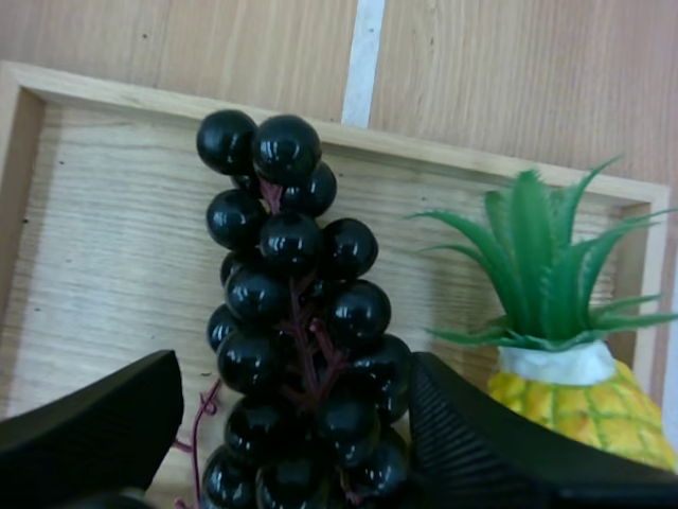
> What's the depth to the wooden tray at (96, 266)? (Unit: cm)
About 16.1 cm.
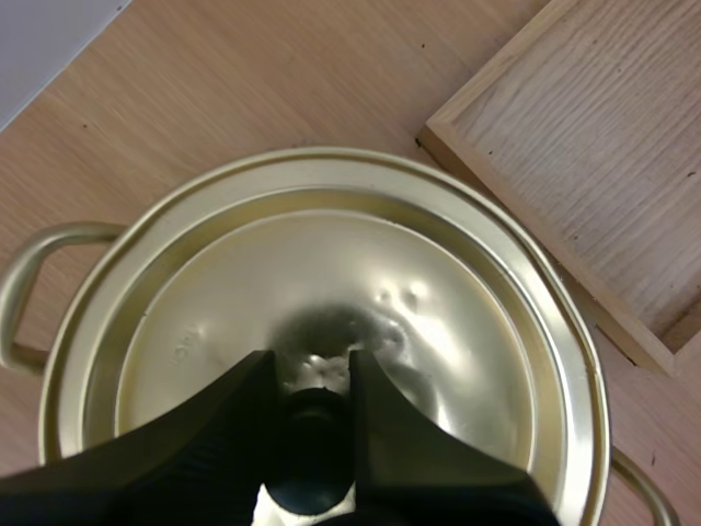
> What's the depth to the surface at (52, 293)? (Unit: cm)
About 20.9 cm.
